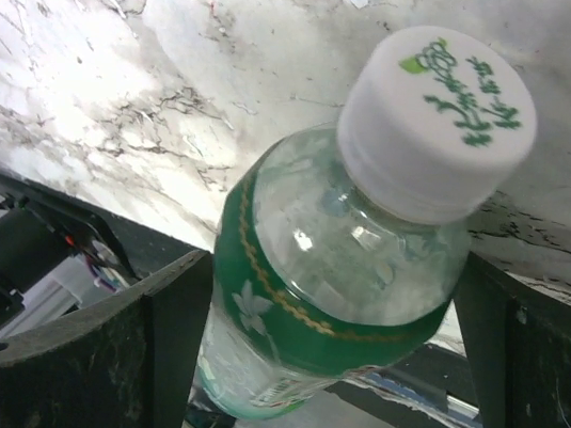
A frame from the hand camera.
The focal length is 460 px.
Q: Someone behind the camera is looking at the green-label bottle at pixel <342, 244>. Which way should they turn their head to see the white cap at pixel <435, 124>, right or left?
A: right
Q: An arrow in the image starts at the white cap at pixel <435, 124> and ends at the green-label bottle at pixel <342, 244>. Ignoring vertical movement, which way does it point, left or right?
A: left
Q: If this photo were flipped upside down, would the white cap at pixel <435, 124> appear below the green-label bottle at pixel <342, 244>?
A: yes
